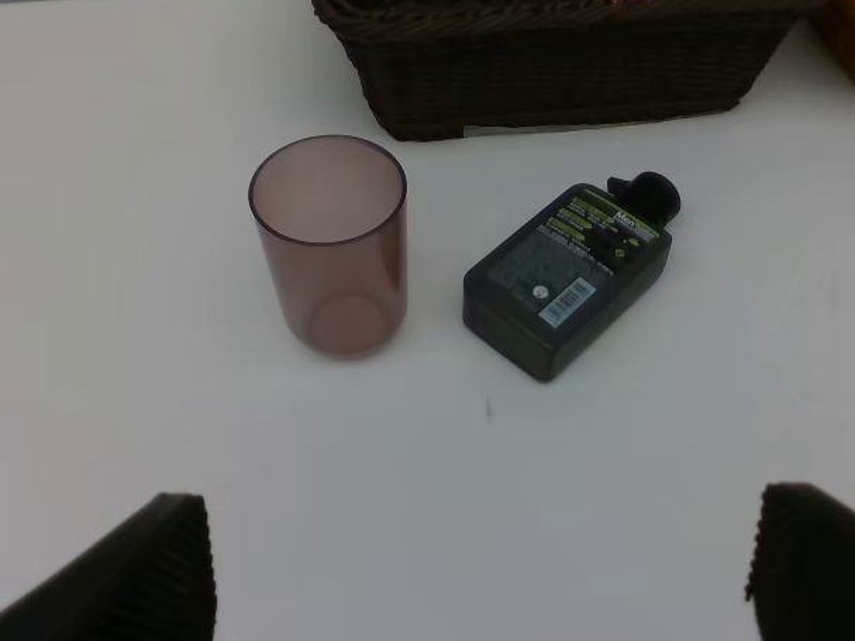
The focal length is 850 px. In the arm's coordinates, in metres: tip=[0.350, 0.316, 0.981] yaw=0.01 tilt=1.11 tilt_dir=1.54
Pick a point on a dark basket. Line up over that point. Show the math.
Dark basket: at (564, 65)
Going straight down, the gripper lands: below the picture
Offset right in the picture ≈ 0.077 m
Offset up in the picture ≈ 0.372 m
Picture right, in the arm's axes = (cos(yaw), sin(yaw)) = (cos(0.01), sin(0.01)) = (1.000, 0.010)
Picture up, in the arm's axes = (-sin(yaw), cos(yaw)) = (-0.010, 1.000)
Move = offset right × picture right + offset up × picture up = 0.077 × (1.000, 0.010) + 0.372 × (-0.010, 1.000) = (0.073, 0.373) m
New position = tip + move = (0.350, 0.316) + (0.073, 0.373) = (0.423, 0.689) m
Distance to move = √(0.073² + 0.373²) = 0.380 m
Already lined up (within 0.02 m)? 0.380 ≥ 0.02, so no
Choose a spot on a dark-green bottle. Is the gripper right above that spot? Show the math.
Dark-green bottle: at (566, 278)
Going straight down, the gripper lands: below the picture
Offset right in the picture ≈ 0.071 m
Offset up in the picture ≈ 0.233 m
Picture right, in the arm's axes = (cos(yaw), sin(yaw)) = (cos(0.01), sin(0.01)) = (1.000, 0.010)
Picture up, in the arm's axes = (-sin(yaw), cos(yaw)) = (-0.010, 1.000)
Move = offset right × picture right + offset up × picture up = 0.071 × (1.000, 0.010) + 0.233 × (-0.010, 1.000) = (0.069, 0.234) m
New position = tip + move = (0.350, 0.316) + (0.069, 0.234) = (0.419, 0.550) m
Distance to move = √(0.069² + 0.234²) = 0.244 m
Lined up (within 0.02 m)? 0.244 ≥ 0.02, so no
